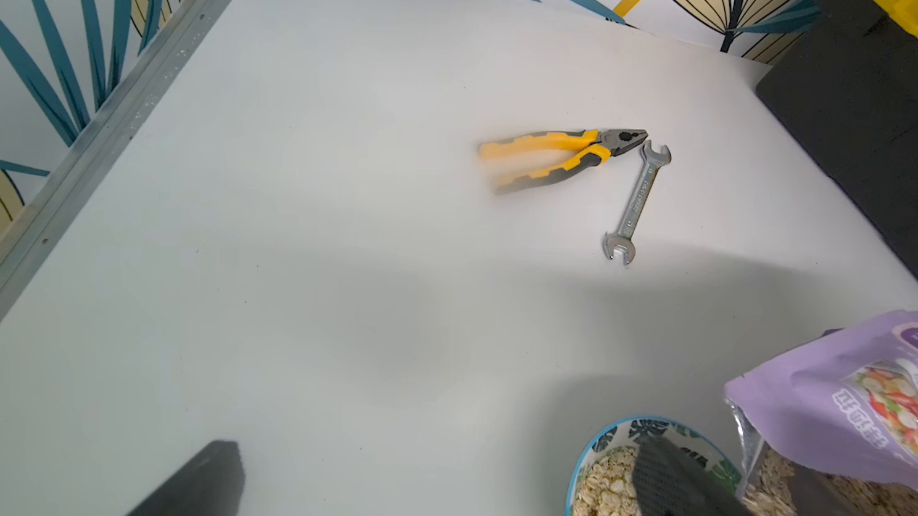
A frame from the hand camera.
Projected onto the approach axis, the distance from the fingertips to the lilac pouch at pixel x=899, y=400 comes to 5.6cm.
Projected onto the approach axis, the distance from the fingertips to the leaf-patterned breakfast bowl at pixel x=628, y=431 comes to 10.6cm.
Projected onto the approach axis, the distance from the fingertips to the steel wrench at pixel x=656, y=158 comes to 33.5cm.
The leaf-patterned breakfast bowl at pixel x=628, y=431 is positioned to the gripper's right.
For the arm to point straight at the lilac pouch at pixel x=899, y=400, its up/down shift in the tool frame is 4.9cm down.
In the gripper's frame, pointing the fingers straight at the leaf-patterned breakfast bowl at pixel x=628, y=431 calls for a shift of 11.5cm to the right and 13.0cm down.
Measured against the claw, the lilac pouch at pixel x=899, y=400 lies right.
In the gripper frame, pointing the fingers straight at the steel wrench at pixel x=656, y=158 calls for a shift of 22.1cm to the right and 4.9cm down.
